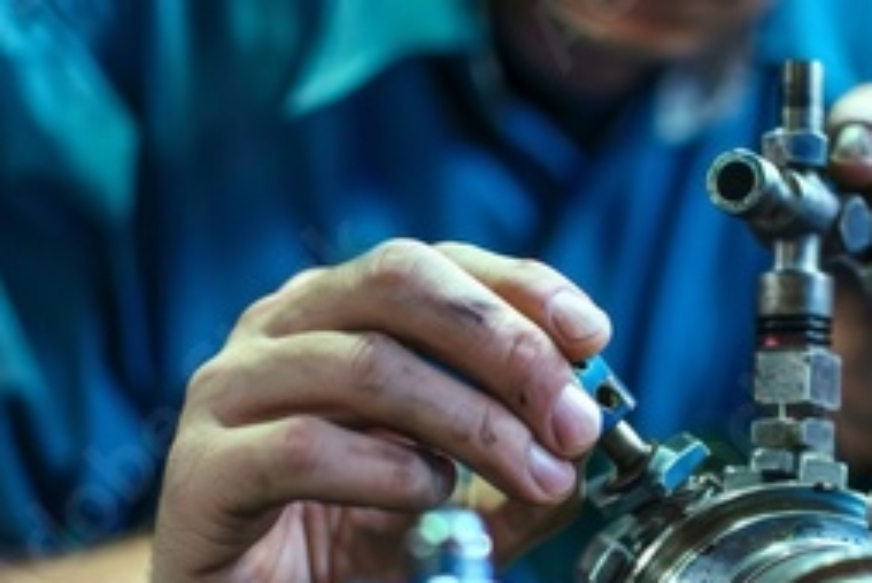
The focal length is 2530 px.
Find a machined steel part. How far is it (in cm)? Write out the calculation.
Pixel: (794, 281)
Edge pixels: (787, 63), (801, 481)
Size in the image = √((801 − 787)² + (481 − 63)²) = 418 px
True size ≈ 9.2 cm
Distance = focal length × true size / size in the image = 2530 × 9.2 / 418 = 55.7 cm
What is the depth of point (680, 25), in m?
0.770
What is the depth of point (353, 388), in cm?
56.8
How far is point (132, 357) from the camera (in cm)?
76.8
